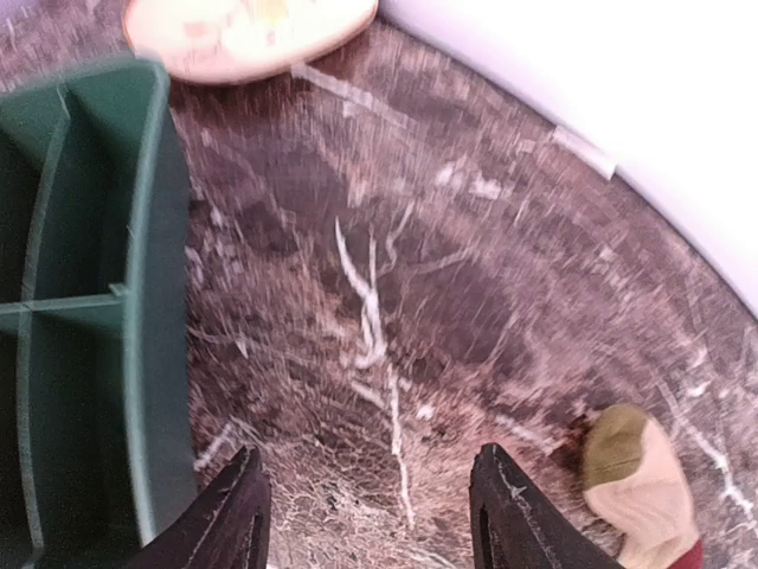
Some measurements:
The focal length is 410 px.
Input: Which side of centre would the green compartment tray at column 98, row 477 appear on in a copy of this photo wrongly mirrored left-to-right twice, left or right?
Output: left
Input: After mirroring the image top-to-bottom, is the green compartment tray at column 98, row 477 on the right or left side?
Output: left
